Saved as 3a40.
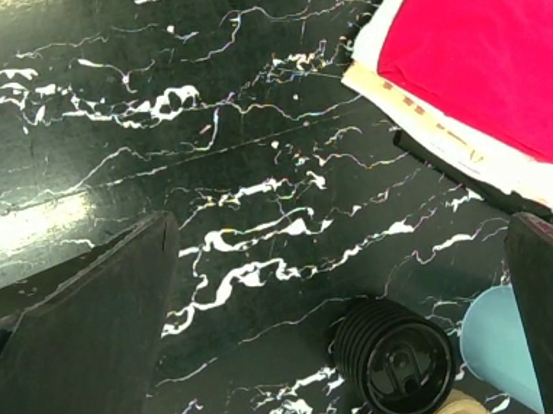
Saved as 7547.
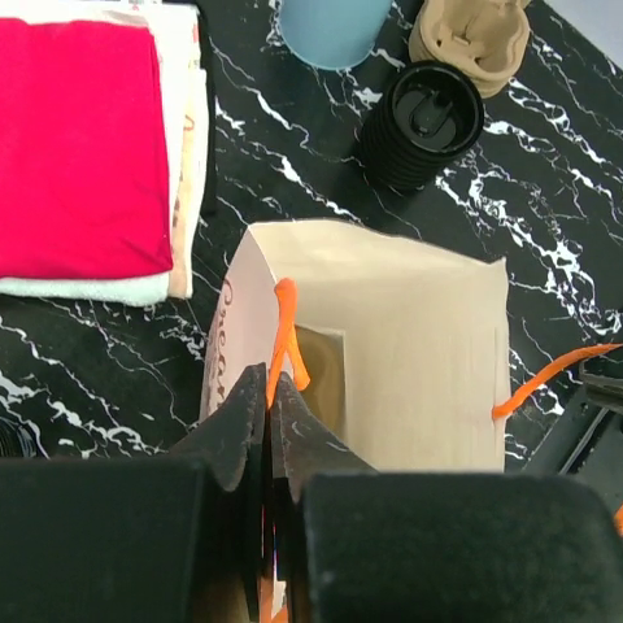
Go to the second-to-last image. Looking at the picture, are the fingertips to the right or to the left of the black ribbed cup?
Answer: left
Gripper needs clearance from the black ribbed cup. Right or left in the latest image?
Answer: left
